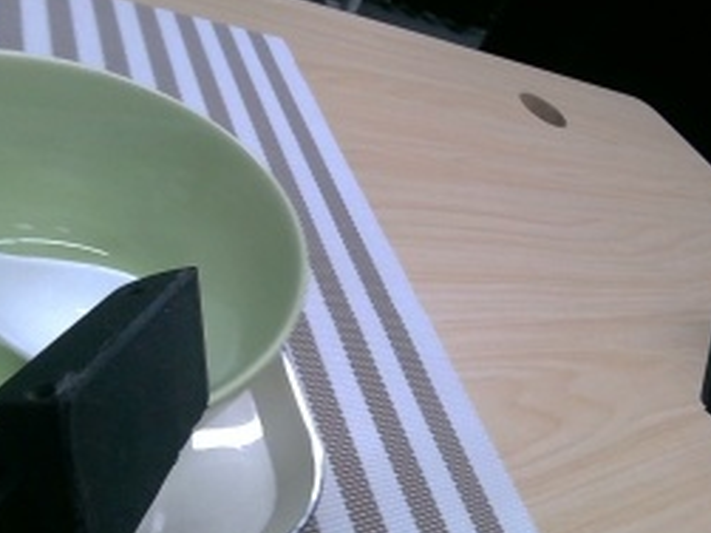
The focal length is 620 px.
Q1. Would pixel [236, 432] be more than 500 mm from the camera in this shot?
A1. Nope

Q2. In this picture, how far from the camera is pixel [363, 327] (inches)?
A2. 10.2 in, roughly.

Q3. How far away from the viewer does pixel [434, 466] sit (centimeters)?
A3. Estimated at 22.6 cm.

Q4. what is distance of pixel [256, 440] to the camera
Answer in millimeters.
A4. It's roughly 201 mm from the lens.

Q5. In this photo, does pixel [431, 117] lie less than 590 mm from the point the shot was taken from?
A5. Yep

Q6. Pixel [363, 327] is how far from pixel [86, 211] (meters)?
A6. I'd say 0.115 m.

